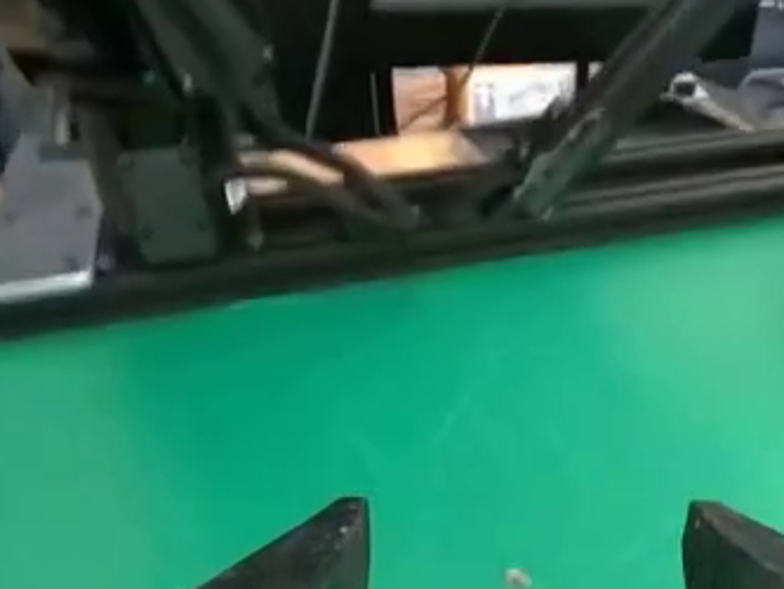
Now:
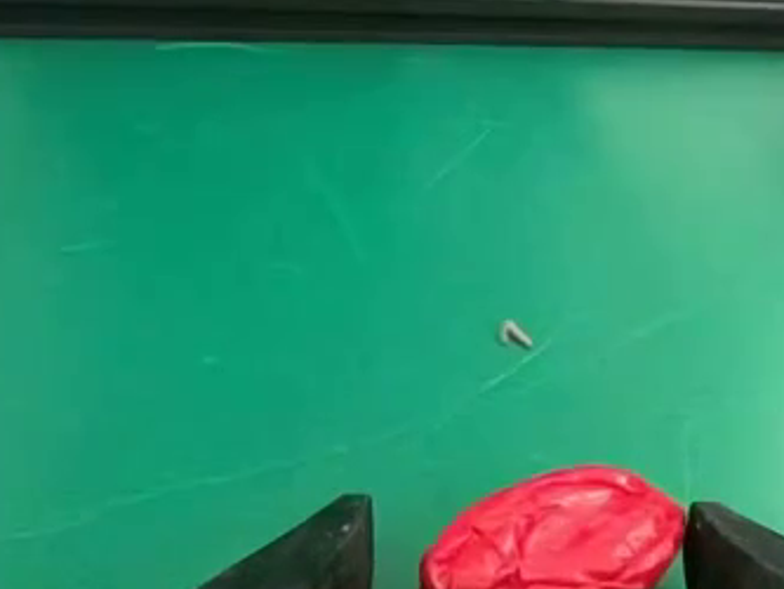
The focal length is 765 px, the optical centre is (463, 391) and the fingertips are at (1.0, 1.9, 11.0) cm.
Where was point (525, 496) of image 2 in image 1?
out of view
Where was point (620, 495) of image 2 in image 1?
out of view
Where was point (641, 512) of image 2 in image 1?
out of view
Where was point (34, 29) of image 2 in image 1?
[129, 313]
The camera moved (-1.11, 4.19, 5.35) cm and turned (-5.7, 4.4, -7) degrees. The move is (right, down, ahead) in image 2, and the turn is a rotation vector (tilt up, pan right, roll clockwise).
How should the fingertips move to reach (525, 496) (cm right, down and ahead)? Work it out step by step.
Match in image 1: out of view, so can't triangulate
Depth by eye ≈ 10.7 cm
Right of the camera = (x − centre x) × depth / focal length = (525 − 463) × 10.7 / 765 = 0.9 cm
Down from the camera = (y − centre y) × depth / focal length = (496 − 391) × 10.7 / 765 = 1.5 cm
Offset = (right, down, depth) − fingertips = (0.9, 1.5, 10.7) − (1.0, 1.9, 11.0) = (-0.1, -0.4, -0.3) cm
Between the fingers? yes
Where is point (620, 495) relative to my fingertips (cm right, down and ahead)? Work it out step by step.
Match in image 1: out of view, so can't triangulate
Depth by eye ≈ 10.7 cm
Right of the camera = (x − centre x) × depth / focal length = (620 − 463) × 10.7 / 765 = 2.2 cm
Down from the camera = (y − centre y) × depth / focal length = (495 − 391) × 10.7 / 765 = 1.5 cm
Offset = (right, down, depth) − fingertips = (2.2, 1.5, 10.7) − (1.0, 1.9, 11.0) = (1.2, -0.4, -0.3) cm
Between the fingers? yes
